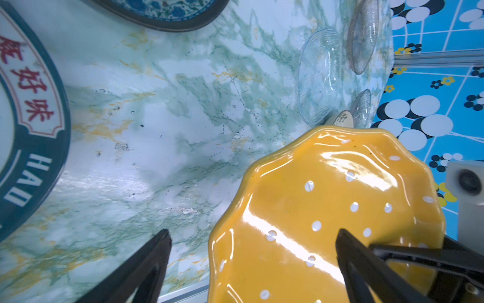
Which direction on screen, down or up, brings the small blue-green patterned plate located at column 162, row 15 to the yellow white-dotted plate located at column 345, row 178? Answer: Down
Compared with the small blue-green patterned plate located at column 162, row 15, which side is the yellow white-dotted plate located at column 345, row 178 on in the image, left or right? Answer: Right
